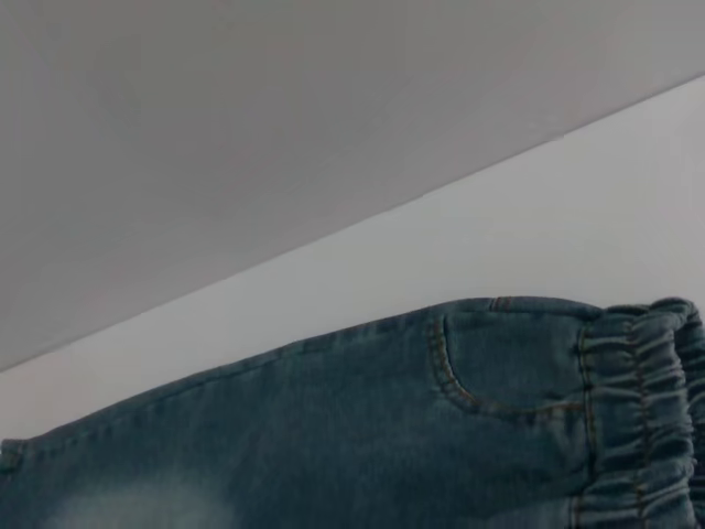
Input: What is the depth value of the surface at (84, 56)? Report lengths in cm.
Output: Maybe 38.8 cm.
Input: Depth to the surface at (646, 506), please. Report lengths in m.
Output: About 0.261 m from the camera.
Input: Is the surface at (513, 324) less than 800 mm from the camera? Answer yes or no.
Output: yes
